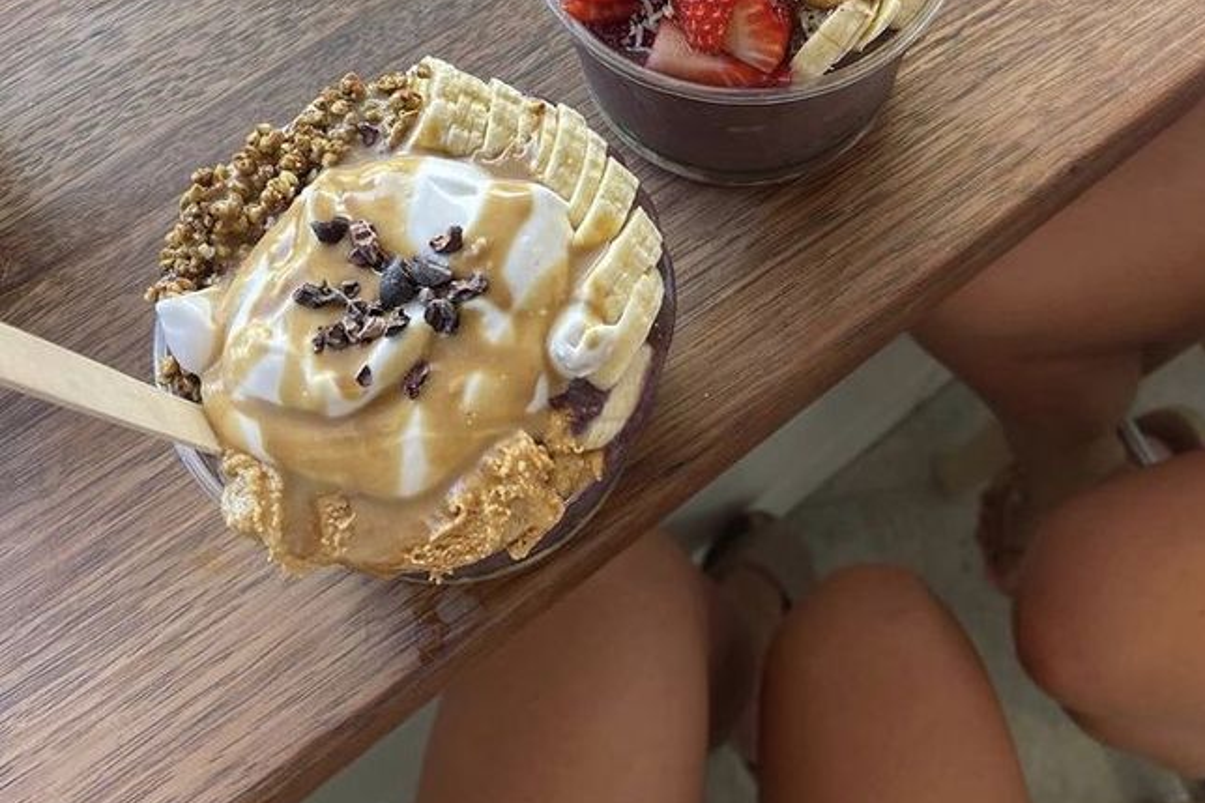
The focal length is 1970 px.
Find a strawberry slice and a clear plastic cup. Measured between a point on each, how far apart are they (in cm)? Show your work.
Strawberry slice: pixel (698, 62), depth ≈ 52.2 cm
Clear plastic cup: pixel (573, 510), depth ≈ 51.1 cm
Offset in the image plane ≈ 12.1 cm
Depth offset = 52.2 - 51.1 = 1.1 cm
Distance = √(offset in the image plane² + depth offset²) = √(12.1² + 1.1²) = 12.1 cm
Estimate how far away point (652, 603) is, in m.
0.736
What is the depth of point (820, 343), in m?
0.550
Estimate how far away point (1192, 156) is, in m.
0.685
